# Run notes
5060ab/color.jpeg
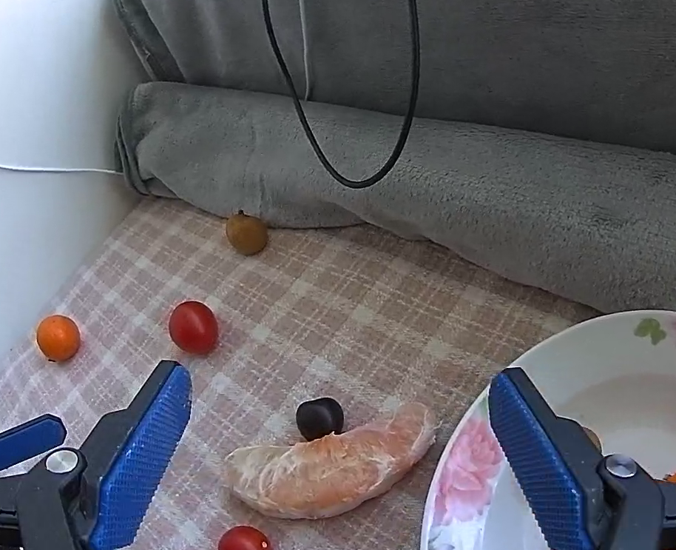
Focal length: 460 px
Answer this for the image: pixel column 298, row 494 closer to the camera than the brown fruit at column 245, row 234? Yes.
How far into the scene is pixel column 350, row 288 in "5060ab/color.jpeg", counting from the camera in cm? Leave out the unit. 27.0
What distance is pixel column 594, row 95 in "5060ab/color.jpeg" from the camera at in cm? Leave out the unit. 17.4
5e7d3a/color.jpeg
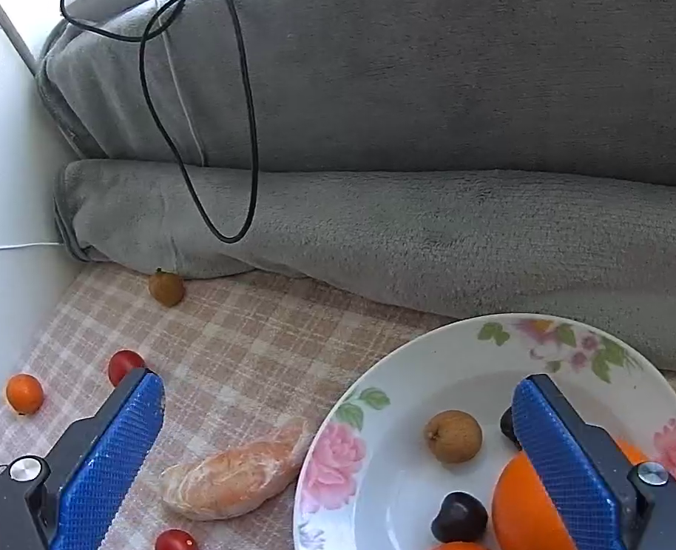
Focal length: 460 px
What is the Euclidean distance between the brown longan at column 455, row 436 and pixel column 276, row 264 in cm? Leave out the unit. 16.3
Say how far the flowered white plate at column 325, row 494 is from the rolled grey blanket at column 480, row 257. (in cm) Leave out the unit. 13.4
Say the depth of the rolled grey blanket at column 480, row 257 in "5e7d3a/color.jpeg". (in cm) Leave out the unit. 21.3
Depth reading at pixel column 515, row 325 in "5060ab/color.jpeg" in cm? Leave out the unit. 22.5
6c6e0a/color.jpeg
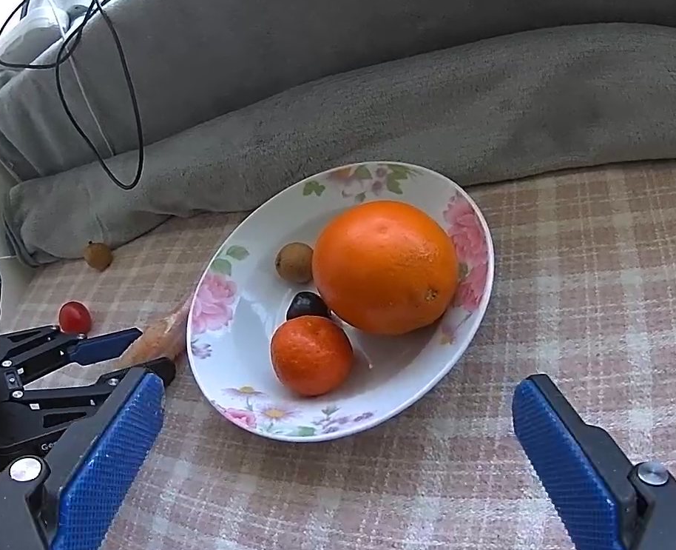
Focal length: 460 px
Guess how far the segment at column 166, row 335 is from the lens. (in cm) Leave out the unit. 28.3
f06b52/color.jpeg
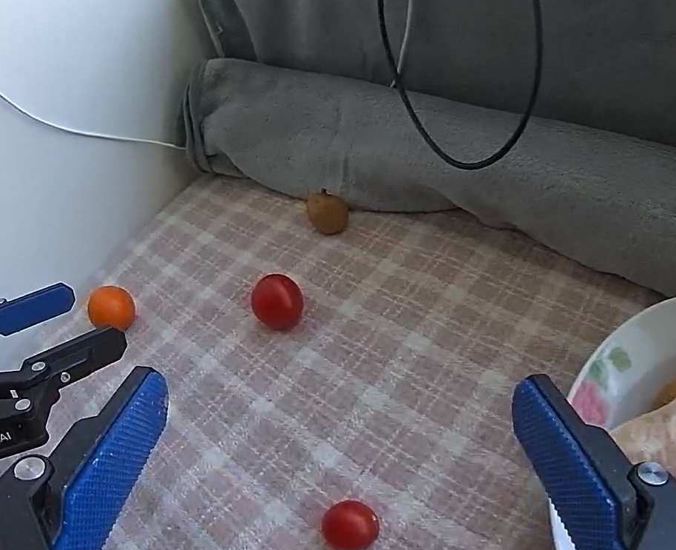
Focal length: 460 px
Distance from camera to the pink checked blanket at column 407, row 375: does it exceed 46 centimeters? No.
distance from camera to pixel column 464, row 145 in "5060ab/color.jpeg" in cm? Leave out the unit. 21.7
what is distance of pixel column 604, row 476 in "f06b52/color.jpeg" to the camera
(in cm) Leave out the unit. 6.9
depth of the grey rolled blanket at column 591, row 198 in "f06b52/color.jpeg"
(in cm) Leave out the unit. 20.8
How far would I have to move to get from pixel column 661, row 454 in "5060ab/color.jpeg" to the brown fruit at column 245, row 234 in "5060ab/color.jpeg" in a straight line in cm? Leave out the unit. 27.6
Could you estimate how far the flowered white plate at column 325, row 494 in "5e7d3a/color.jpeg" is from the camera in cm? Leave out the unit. 19.2
